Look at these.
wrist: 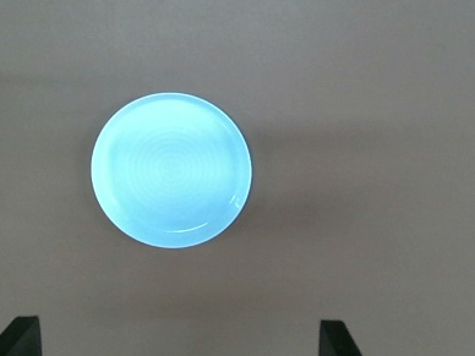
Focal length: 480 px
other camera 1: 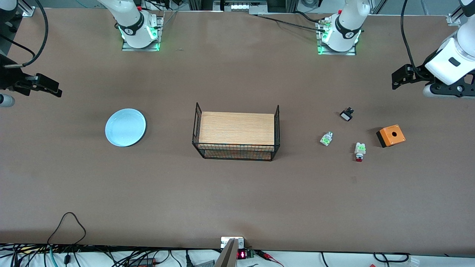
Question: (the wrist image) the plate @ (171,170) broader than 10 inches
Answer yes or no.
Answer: No

